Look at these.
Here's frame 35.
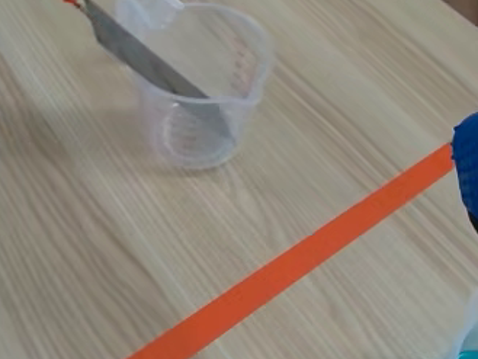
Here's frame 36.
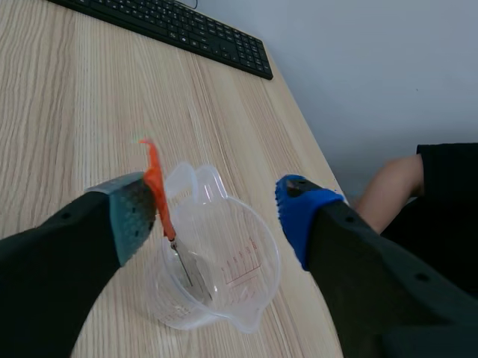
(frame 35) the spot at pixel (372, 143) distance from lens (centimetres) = 43.9
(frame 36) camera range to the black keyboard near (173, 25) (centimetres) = 48.1
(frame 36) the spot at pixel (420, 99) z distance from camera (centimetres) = 63.9
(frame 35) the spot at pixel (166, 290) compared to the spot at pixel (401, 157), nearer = spot at pixel (166, 290)
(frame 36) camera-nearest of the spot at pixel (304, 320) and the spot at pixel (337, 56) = spot at pixel (304, 320)
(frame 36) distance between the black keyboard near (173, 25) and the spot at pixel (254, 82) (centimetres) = 16.8
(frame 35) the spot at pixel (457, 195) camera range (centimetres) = 41.9
